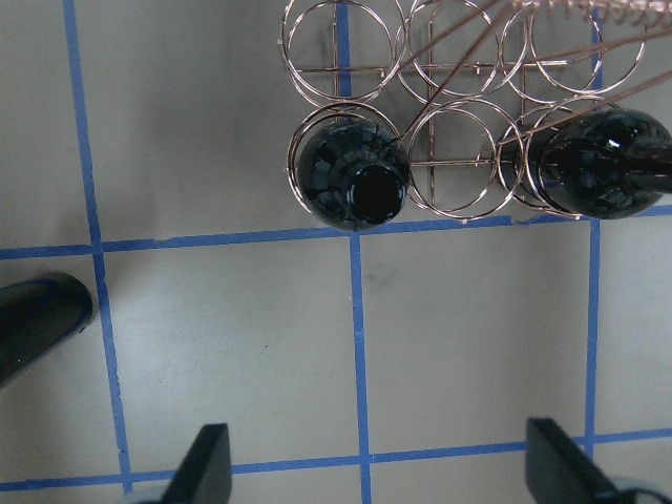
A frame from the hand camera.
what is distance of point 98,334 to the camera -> 18.5 inches.
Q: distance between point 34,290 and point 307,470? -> 12.1 inches.
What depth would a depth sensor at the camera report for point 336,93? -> 17.5 inches.
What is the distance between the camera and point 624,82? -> 17.9 inches.
